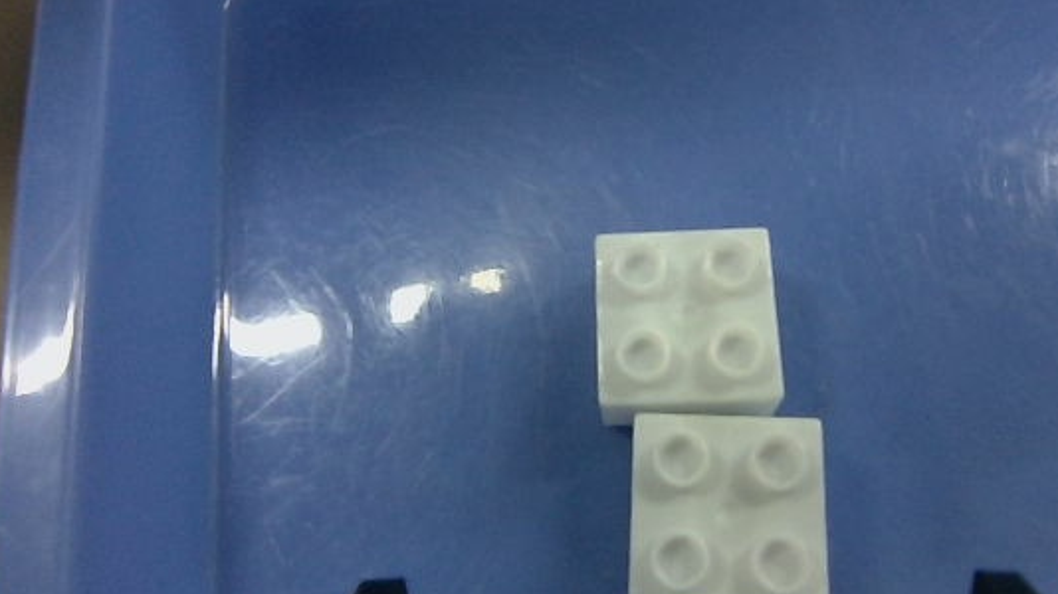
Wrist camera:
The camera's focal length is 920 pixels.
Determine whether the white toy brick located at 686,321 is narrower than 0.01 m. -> no
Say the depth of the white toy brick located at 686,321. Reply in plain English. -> Its depth is about 0.17 m.
